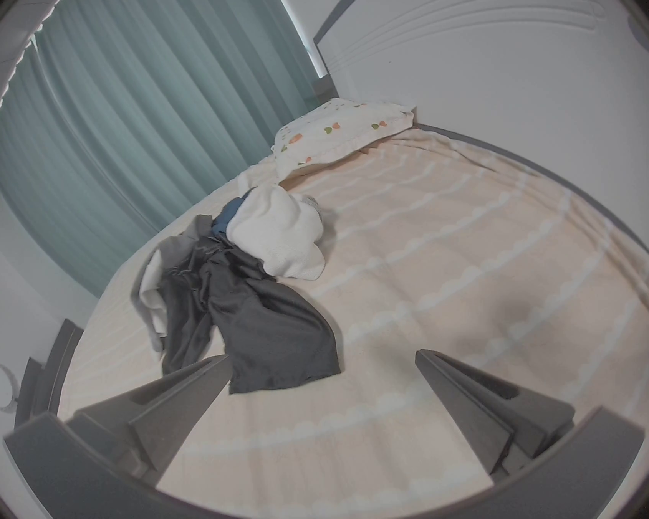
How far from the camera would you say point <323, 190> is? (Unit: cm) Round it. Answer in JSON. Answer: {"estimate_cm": 44}
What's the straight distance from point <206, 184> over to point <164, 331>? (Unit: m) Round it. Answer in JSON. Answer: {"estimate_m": 1.37}
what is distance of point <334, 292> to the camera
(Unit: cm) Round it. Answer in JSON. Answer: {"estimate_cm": 25}
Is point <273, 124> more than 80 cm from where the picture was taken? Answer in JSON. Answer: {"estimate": true}
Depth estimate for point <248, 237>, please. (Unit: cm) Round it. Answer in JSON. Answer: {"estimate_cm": 28}
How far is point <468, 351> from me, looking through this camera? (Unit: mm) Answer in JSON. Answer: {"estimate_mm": 147}
